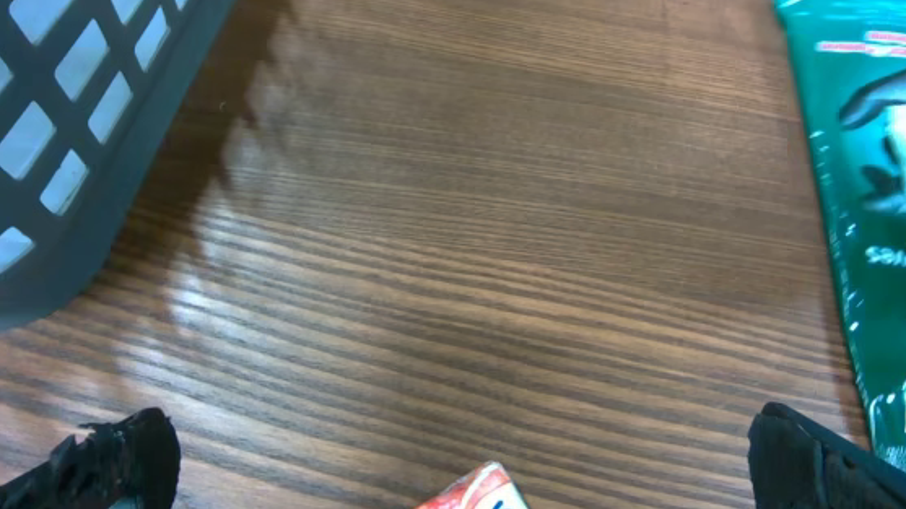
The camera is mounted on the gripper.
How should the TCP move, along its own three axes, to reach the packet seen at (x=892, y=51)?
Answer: Right 23.6 cm, up 4.3 cm and forward 24.6 cm
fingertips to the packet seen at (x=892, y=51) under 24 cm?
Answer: No
